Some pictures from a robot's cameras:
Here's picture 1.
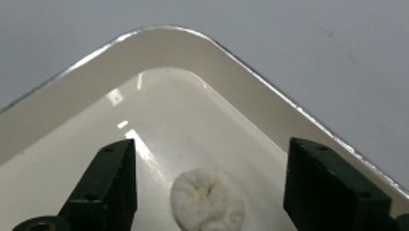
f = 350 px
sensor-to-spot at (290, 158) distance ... 9.9 cm
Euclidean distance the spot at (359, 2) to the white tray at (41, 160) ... 16.3 cm
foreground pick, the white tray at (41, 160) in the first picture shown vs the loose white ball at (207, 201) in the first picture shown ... the loose white ball
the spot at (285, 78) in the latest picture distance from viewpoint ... 15.5 cm
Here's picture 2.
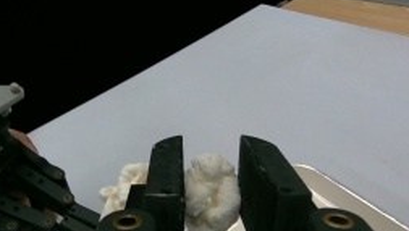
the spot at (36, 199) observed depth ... 21.8 cm
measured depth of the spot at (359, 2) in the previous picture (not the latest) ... 17.8 cm
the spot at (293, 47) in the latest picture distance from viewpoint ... 48.3 cm
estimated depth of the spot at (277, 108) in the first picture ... 12.7 cm
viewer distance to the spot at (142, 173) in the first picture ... 13.0 cm
